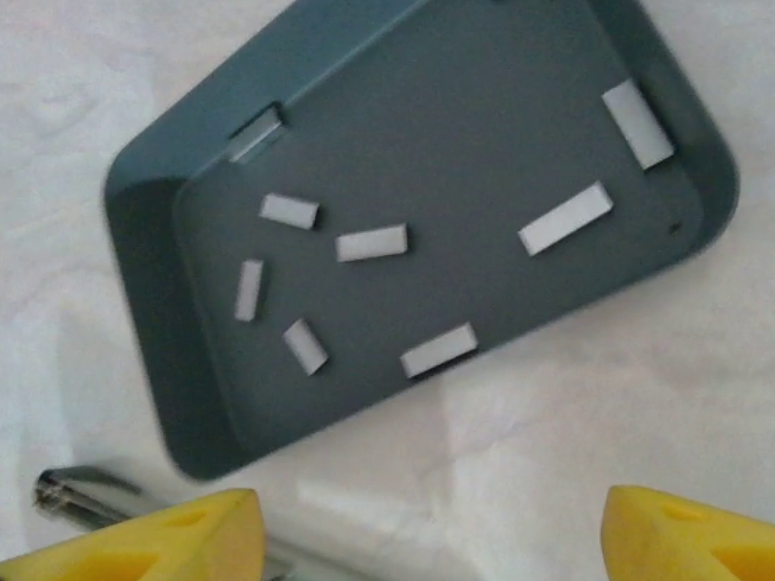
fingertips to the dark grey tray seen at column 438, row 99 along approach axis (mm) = 209
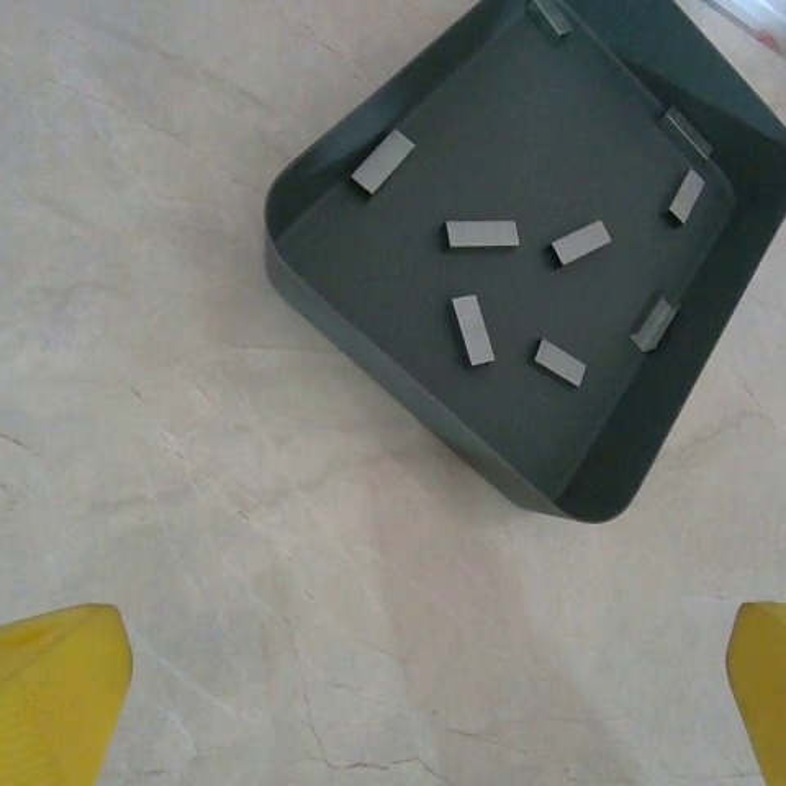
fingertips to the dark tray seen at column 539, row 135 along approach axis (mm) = 291
